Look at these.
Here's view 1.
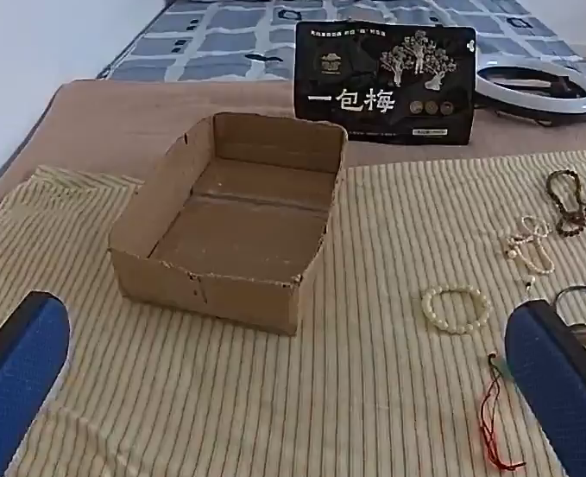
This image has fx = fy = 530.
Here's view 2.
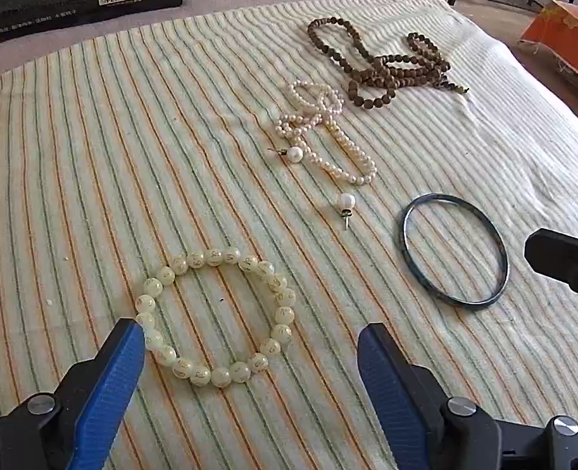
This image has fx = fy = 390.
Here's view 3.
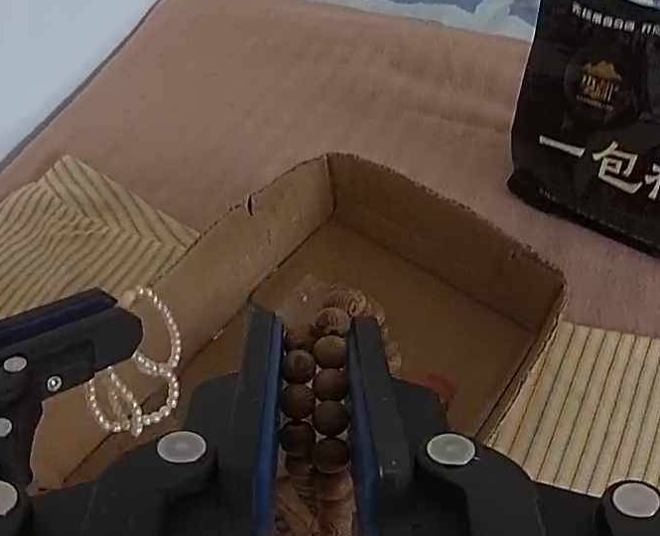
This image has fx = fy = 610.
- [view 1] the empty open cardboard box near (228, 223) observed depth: 54cm.
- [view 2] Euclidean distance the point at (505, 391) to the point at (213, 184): 17cm.
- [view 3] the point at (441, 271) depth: 36cm.
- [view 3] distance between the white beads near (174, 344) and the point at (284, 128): 21cm.
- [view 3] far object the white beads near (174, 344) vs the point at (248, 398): The white beads near (174, 344).
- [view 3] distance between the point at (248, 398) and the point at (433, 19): 53cm.
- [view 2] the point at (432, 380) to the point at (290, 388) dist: 7cm.
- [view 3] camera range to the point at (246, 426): 9cm.
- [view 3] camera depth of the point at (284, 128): 46cm.
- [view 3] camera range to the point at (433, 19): 55cm.
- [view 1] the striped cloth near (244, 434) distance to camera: 37cm.
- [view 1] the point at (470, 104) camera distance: 64cm.
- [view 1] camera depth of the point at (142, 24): 118cm.
